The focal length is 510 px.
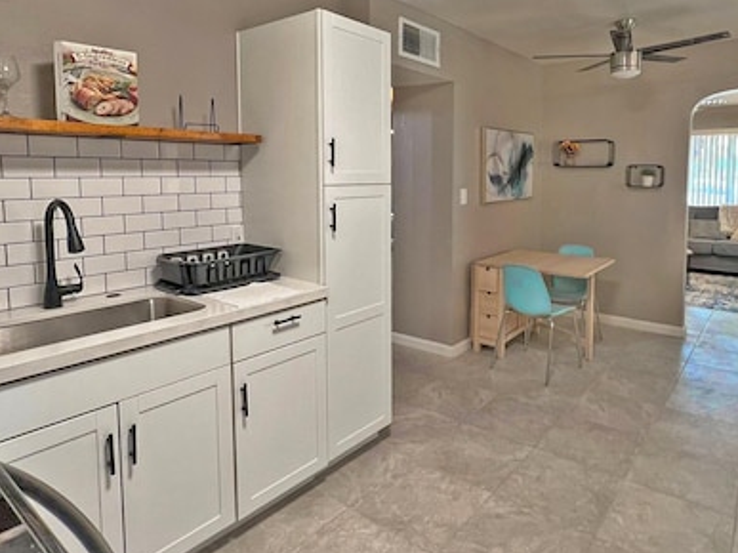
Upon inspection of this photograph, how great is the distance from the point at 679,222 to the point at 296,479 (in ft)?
11.6

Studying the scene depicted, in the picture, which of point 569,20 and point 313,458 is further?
point 569,20

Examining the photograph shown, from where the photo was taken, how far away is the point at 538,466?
8.01ft

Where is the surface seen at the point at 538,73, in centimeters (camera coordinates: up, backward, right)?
(190, -445, 160)

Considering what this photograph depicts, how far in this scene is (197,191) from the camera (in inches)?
94.6

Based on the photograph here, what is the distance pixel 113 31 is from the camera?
81.3 inches

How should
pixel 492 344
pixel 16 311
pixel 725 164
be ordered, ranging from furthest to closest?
pixel 725 164 → pixel 492 344 → pixel 16 311

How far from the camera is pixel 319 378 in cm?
232

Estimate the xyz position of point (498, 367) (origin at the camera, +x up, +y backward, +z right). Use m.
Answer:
(-0.62, -3.62, 0.93)

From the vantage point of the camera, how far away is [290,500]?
233 centimetres

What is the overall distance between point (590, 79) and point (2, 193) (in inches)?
167

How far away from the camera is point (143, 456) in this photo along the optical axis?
1798 mm

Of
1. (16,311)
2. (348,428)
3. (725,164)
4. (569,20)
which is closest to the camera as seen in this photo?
(16,311)

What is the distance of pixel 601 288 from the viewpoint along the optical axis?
4.51 meters

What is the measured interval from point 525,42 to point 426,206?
5.13 feet

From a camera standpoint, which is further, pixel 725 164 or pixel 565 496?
pixel 725 164

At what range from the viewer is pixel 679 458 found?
2414mm

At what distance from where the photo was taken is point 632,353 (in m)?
3.75

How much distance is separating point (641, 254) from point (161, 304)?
3.77 m

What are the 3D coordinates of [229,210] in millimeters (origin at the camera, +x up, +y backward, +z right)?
(329, -2531, -637)

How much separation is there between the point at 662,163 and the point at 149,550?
4162mm

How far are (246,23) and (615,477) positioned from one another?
2.71 m

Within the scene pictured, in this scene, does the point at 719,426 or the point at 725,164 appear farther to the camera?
the point at 725,164
